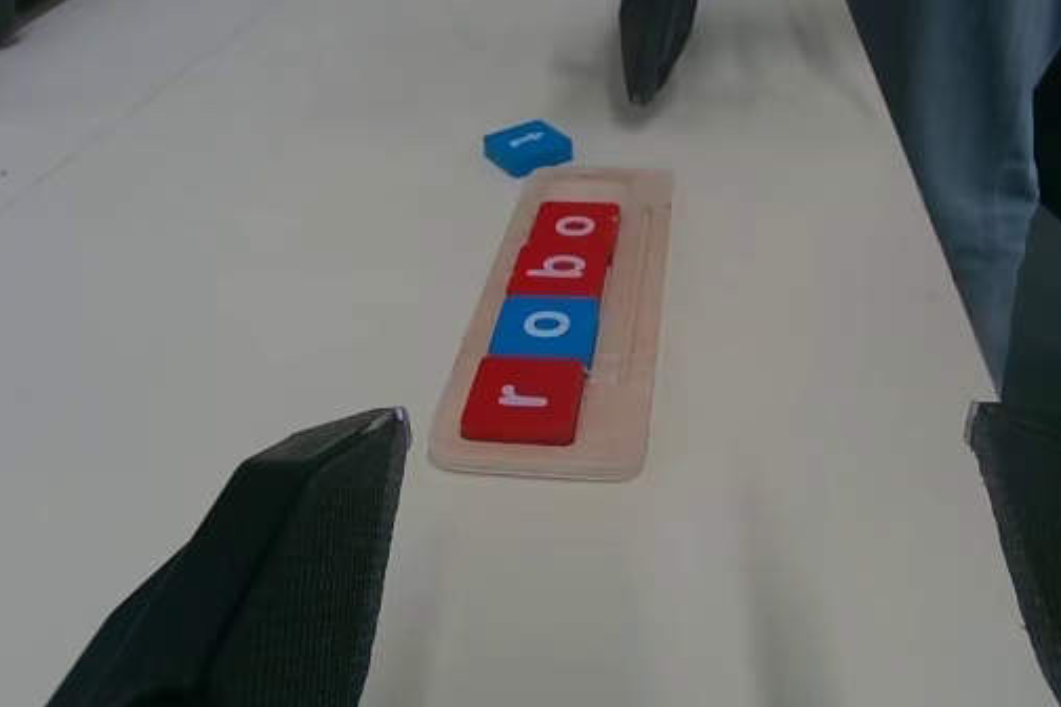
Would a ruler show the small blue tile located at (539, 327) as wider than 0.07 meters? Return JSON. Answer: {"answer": false}
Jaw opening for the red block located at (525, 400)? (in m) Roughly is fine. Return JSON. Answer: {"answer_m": 0.03}
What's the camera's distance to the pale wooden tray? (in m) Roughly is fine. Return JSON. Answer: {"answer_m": 0.21}
